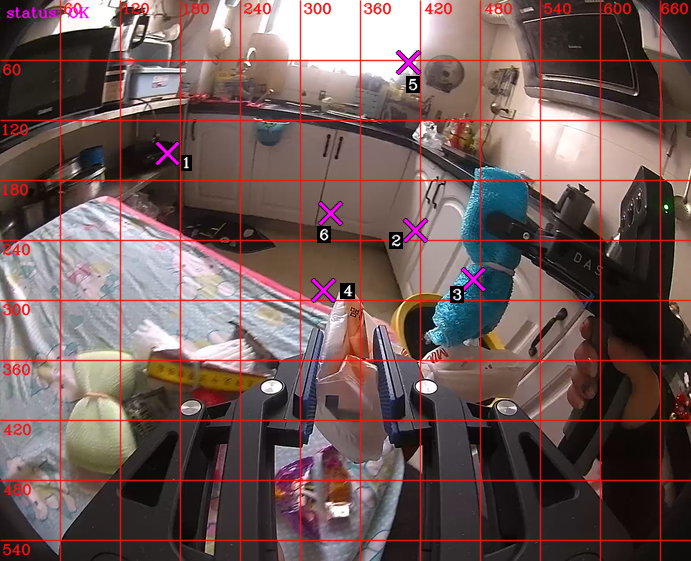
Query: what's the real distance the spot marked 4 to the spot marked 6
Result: Straight line: 50 cm.
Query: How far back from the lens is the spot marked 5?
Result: Approximately 142 cm.
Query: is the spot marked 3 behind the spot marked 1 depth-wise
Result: no
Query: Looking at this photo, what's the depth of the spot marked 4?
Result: Depth: 128 cm.
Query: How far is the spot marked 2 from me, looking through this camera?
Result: Estimated at 117 cm.
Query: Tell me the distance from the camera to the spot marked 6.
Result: The camera is 151 cm from the spot marked 6.
